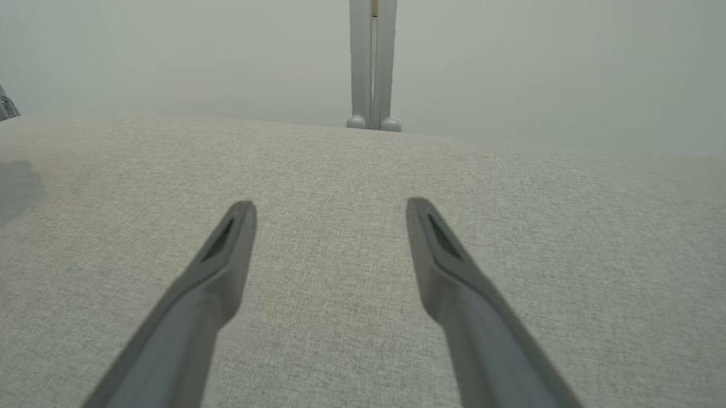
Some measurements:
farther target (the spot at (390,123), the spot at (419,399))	spot at (390,123)
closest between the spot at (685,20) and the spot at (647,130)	spot at (685,20)
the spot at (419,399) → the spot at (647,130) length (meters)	0.662
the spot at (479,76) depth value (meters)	0.648
